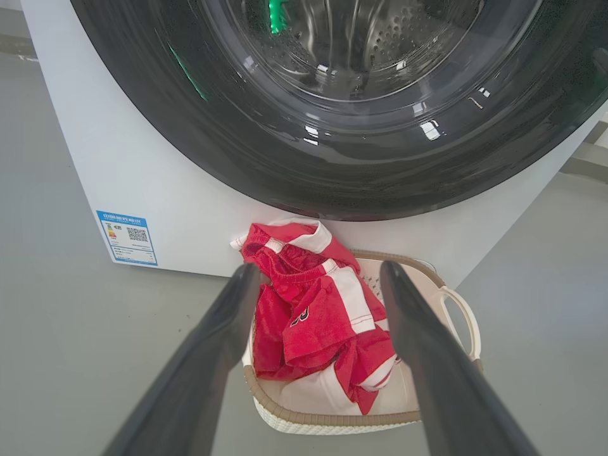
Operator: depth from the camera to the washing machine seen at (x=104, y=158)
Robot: The camera is separated from the washing machine seen at (x=104, y=158) by 37.2 centimetres.
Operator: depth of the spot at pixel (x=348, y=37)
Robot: The camera is separated from the spot at pixel (x=348, y=37) by 29.2 centimetres.
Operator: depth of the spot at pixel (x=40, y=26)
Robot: The camera is separated from the spot at pixel (x=40, y=26) by 27.4 centimetres.
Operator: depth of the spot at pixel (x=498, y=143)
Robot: The camera is separated from the spot at pixel (x=498, y=143) by 29.0 centimetres.
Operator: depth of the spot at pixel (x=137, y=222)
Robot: The camera is separated from the spot at pixel (x=137, y=222) by 44.8 centimetres.
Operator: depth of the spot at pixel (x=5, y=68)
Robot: The camera is separated from the spot at pixel (x=5, y=68) by 88.8 centimetres.
